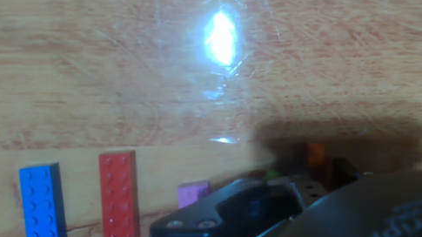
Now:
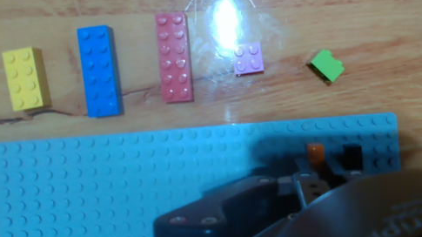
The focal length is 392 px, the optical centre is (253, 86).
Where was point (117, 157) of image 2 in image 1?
out of view
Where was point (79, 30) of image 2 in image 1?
[21, 171]
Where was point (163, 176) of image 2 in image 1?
out of view
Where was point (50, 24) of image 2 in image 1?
out of view
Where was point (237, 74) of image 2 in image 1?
hidden
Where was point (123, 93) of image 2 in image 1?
[68, 229]
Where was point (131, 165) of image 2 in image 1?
out of view
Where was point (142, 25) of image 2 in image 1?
[88, 160]
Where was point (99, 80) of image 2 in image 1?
[40, 222]
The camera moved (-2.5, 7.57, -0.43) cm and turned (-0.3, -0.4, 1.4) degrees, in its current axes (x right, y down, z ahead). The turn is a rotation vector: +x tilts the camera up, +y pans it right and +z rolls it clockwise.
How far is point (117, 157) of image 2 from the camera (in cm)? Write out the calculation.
Same point in image 1: out of view, so can't triangulate
Depth ≈ 21.7 cm
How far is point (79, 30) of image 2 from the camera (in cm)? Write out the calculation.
Same point in image 1: (21, 171)
Lens distortion: small
With the camera's turn undone = (21, 171) rotated by (0.3, 0.4, -1.4) degrees = (27, 174)
Disparity in y = 174 − 30 = 144 px
Pixels from centre = 174 − 86 = 88 px
Depth = (focal length × move down − pixels from centre × move ahead) / disparity = (392 × 7.57 − 88 × (-0.43)) / 144 = (2967.44 − (-37.84)) / 144 = 3005.28 / 144 = 20.9 cm
